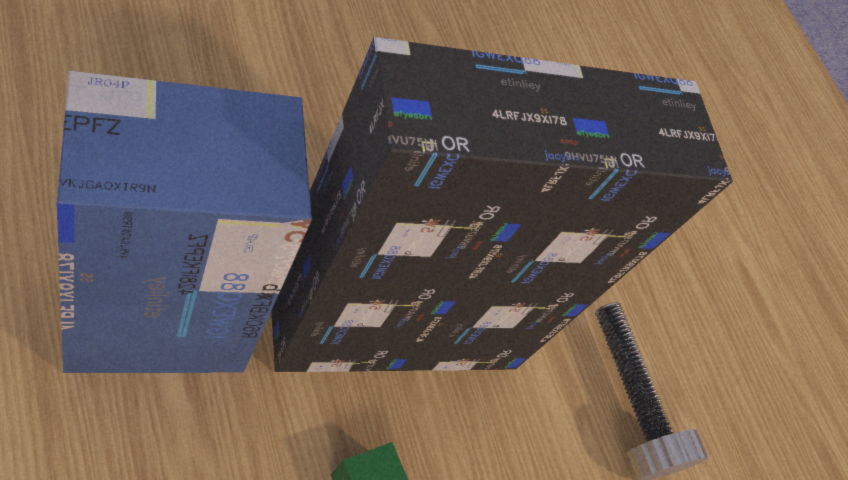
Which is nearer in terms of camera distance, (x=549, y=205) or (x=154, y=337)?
(x=549, y=205)

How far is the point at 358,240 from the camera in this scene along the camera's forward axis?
377 millimetres

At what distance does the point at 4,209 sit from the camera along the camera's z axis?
50.1 cm

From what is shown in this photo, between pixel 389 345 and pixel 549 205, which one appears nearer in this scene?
pixel 549 205

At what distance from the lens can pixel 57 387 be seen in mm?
461

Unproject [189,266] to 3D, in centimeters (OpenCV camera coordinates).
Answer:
(-10.5, 1.2, 37.7)

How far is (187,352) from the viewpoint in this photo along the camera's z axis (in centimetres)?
46.2

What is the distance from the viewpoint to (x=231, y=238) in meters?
0.360

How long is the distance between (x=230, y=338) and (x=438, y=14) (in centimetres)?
37.7

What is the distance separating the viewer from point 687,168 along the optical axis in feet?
1.216

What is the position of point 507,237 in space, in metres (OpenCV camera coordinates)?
(0.039, -0.001, 0.395)

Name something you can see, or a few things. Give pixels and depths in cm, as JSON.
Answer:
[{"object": "box", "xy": [174, 222], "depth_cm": 34.3}]

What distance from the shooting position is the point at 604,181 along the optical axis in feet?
1.186

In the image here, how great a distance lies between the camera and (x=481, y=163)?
0.336m

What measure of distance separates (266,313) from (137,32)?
27.9cm

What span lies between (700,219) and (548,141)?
393 mm

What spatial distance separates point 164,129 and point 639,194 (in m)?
0.208

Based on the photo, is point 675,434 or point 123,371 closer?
point 123,371
